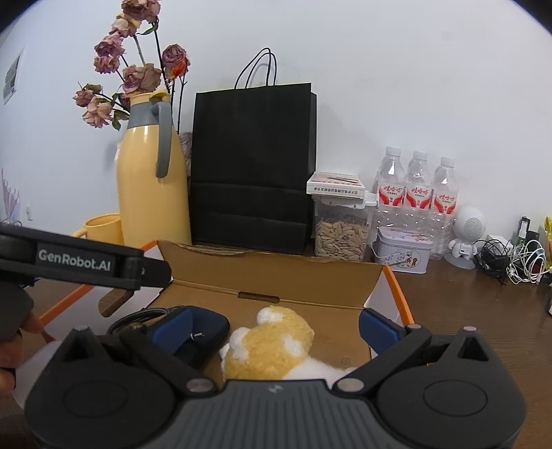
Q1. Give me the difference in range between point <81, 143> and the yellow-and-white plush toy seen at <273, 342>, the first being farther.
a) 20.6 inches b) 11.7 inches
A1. a) 20.6 inches

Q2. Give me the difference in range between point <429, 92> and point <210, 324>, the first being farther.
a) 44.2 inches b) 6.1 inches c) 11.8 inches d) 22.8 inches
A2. b) 6.1 inches

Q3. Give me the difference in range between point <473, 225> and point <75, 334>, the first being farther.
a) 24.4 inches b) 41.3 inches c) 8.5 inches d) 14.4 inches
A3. d) 14.4 inches

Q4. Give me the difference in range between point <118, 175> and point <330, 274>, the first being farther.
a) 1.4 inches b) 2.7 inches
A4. b) 2.7 inches

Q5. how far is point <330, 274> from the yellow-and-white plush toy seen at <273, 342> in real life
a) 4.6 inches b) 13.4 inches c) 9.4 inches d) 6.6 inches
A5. d) 6.6 inches

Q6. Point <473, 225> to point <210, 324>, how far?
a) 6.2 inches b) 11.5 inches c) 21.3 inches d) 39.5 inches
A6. c) 21.3 inches

